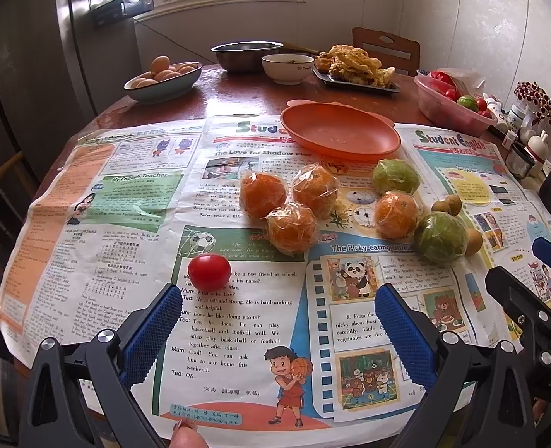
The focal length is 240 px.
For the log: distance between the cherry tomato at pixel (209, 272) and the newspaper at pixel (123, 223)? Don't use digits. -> one hundred twenty-four millimetres
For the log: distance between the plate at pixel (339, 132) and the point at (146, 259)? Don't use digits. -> two hundred eighty-four millimetres
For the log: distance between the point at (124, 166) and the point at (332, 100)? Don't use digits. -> three hundred seventy-one millimetres
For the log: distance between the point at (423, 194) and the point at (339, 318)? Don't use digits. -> one hundred eighty-three millimetres
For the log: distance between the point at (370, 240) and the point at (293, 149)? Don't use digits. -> one hundred forty-eight millimetres
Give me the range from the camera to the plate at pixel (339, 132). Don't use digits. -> three hundred eight millimetres
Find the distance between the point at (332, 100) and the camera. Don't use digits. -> four hundred millimetres
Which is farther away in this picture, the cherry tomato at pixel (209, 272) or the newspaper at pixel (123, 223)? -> the newspaper
